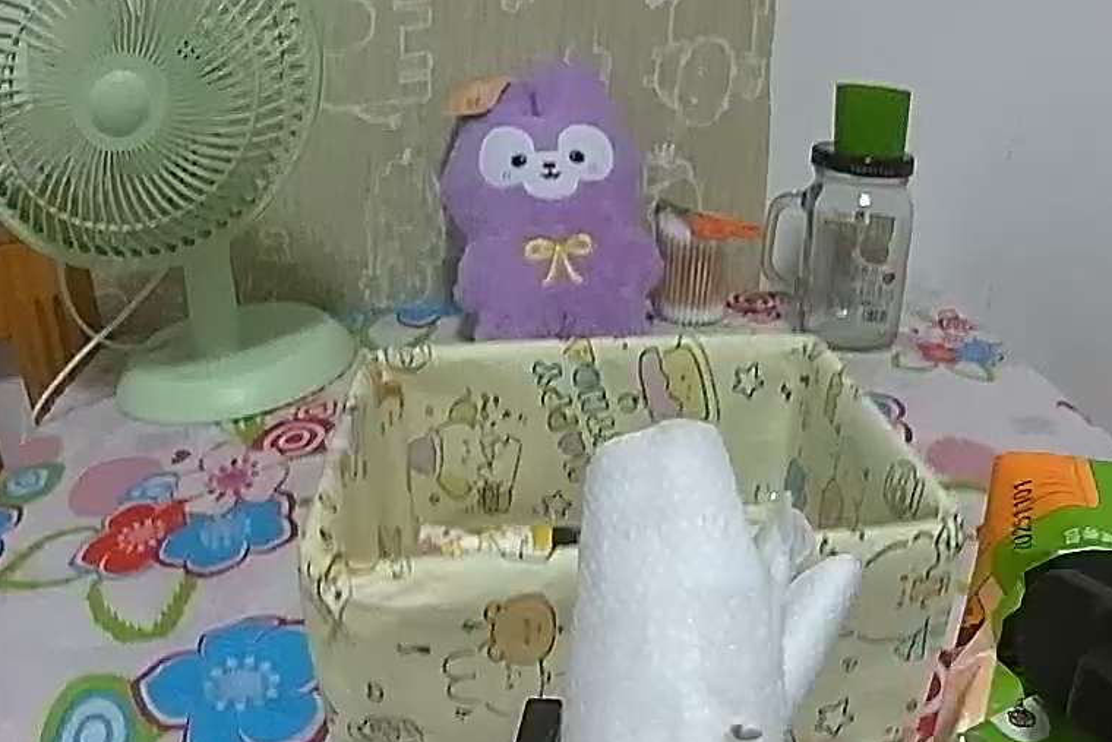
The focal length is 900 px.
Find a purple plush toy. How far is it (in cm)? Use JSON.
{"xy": [547, 204], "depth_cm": 56.6}
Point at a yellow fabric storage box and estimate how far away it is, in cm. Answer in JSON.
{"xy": [452, 599], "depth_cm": 23.3}
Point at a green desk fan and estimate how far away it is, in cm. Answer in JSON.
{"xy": [145, 130], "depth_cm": 38.8}
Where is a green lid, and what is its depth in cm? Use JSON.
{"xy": [872, 122], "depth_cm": 54.8}
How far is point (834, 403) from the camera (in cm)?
35.0
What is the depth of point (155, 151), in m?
0.398
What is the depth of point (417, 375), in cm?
36.0
